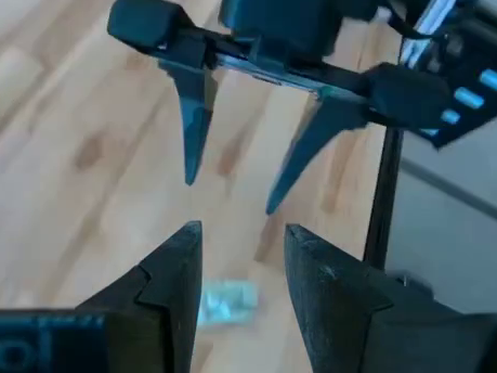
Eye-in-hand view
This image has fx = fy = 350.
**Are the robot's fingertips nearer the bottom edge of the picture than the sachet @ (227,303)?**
No.

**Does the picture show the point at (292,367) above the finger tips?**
No.

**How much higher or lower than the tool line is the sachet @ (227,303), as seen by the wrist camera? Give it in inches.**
Down 4.6 inches.

